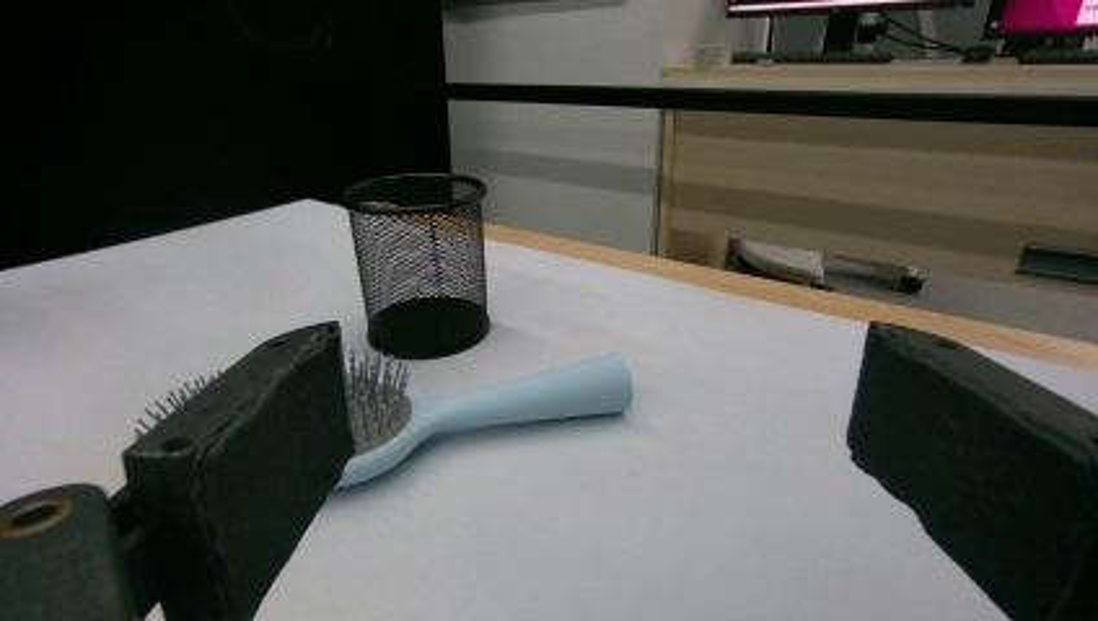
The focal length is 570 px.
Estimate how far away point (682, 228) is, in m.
1.59
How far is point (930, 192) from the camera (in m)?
1.21
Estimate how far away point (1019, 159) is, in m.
1.09
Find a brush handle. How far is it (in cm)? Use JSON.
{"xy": [583, 389], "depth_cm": 28.3}
